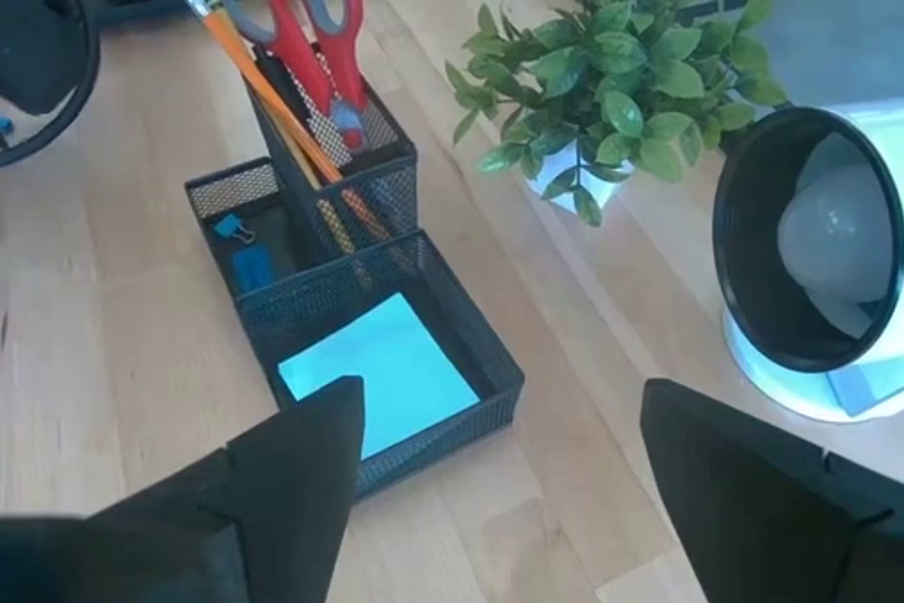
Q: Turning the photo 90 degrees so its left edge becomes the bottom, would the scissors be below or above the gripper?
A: Below
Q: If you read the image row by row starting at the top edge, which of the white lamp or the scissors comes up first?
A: The scissors
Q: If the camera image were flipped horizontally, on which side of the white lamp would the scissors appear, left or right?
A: Right
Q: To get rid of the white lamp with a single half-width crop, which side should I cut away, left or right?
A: Right
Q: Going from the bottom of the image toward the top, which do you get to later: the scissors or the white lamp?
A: The scissors
